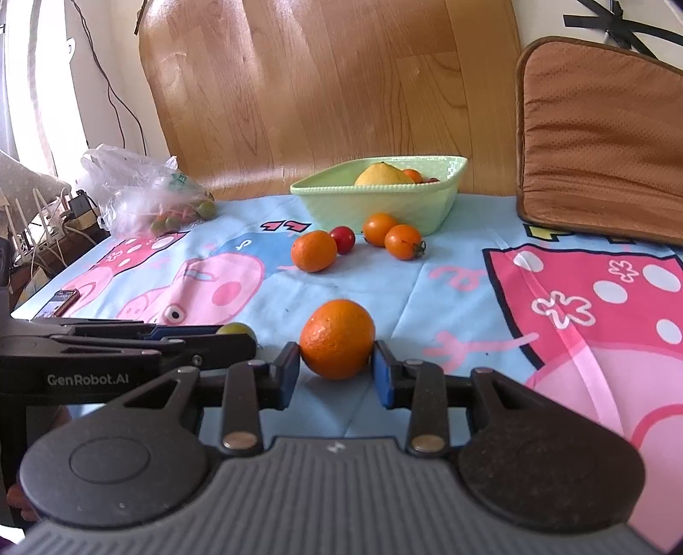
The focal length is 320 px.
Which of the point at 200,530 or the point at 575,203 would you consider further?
the point at 575,203

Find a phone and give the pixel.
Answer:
(60, 301)

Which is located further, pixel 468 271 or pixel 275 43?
pixel 275 43

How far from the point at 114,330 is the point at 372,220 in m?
0.218

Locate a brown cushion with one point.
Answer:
[598,141]

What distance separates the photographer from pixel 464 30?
291 mm

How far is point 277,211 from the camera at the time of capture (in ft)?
1.441

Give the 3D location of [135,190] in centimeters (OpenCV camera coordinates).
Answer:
(-33.2, -14.3, 44.4)

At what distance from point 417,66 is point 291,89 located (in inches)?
8.26

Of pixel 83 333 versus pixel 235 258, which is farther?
pixel 235 258

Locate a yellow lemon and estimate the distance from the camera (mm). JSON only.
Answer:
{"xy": [382, 175], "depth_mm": 289}

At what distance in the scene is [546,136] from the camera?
31.8cm

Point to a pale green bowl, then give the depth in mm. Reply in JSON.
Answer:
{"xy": [384, 205], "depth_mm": 272}

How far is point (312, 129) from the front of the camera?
0.490 metres

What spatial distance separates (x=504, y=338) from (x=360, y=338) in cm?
8.4

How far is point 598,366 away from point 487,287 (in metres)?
0.096

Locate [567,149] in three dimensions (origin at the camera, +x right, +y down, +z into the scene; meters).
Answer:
(0.303, -0.164, 0.309)

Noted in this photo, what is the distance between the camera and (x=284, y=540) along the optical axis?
3.3cm

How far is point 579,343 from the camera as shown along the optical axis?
133mm

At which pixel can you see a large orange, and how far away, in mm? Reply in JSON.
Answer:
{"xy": [337, 340], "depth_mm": 135}

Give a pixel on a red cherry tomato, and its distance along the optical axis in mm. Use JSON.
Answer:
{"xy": [342, 239], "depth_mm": 275}

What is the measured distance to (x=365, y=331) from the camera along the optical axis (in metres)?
0.140

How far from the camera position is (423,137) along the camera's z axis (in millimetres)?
421
